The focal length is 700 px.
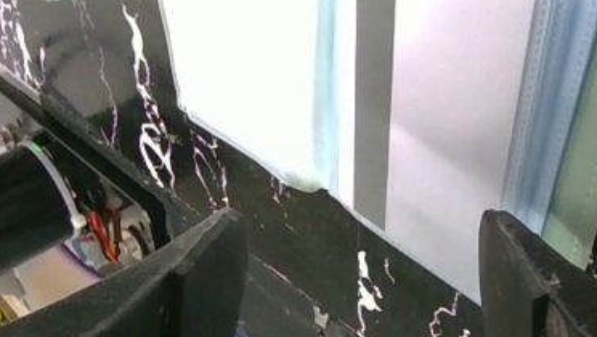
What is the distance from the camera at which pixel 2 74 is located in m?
0.464

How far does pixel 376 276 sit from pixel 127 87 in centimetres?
15.1

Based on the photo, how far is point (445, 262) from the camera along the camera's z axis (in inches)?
7.22

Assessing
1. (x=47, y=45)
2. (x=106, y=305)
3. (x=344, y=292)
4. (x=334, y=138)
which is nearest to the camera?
(x=106, y=305)

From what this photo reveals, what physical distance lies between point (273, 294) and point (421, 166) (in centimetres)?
15.2

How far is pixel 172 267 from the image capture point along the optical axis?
108 mm

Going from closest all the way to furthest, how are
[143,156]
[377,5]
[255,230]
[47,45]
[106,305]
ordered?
[106,305]
[377,5]
[255,230]
[143,156]
[47,45]

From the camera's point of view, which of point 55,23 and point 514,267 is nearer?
point 514,267

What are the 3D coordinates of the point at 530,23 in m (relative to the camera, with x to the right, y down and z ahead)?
(0.045, -0.028, 0.131)

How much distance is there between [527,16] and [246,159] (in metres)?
0.154

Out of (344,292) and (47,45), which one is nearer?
(344,292)

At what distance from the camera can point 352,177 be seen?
200mm

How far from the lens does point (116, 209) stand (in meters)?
0.395

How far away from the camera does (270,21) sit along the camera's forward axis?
0.636ft

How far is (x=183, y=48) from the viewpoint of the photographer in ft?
0.763

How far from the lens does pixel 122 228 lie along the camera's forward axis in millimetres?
402

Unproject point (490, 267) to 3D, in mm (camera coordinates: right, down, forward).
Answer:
(35, 18, 123)

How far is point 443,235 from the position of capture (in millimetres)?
178

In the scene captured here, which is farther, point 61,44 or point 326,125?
point 61,44

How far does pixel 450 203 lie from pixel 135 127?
202 mm

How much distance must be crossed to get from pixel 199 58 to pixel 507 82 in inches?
4.59

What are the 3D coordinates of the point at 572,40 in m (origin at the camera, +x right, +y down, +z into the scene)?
(0.052, -0.024, 0.127)

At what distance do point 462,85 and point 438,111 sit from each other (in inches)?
0.42
